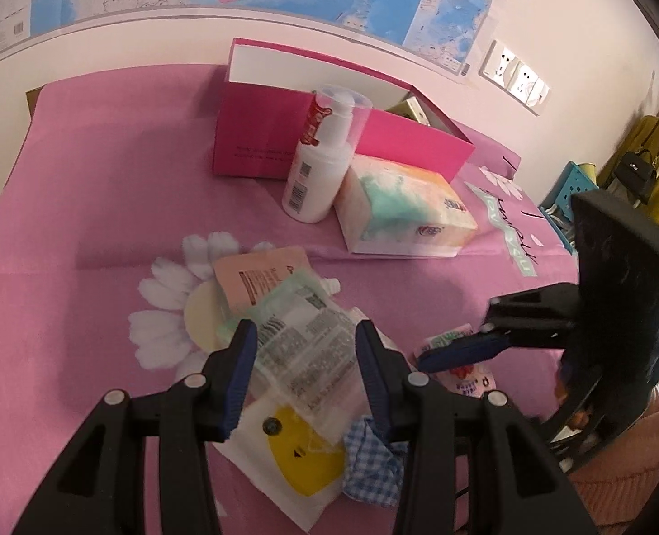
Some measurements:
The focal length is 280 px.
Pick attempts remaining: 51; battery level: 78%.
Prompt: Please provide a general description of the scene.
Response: A table covered with a pink, flower-patterned cloth holds a variety of household items, including packets, containers and fabric. Black gripper fingers extend into view from the lower edge, and another dark gripper-like device is visible on the right. A pale wall with a map and electrical sockets stands behind the table.

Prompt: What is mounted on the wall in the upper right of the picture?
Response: A row of white electrical sockets.

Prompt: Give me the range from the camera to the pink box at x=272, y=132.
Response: About 21.1 cm.

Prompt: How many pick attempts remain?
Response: 51 pick attempts.

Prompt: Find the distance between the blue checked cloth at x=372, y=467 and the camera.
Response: About 11.4 cm.

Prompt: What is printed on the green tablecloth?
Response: The tablecloth is pink rather than green, and it is printed with white flowers and some lettering.

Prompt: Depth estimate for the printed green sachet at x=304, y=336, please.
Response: About 15.5 cm.

